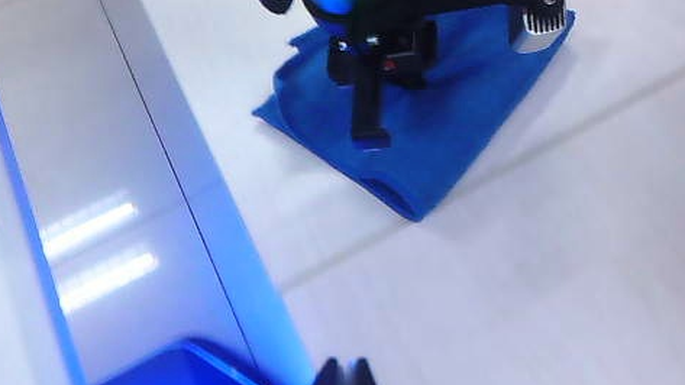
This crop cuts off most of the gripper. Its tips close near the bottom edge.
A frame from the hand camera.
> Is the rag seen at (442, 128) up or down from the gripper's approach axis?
Down.
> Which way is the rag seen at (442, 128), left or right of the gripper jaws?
Right.
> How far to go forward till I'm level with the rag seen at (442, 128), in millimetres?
Approx. 276 mm.
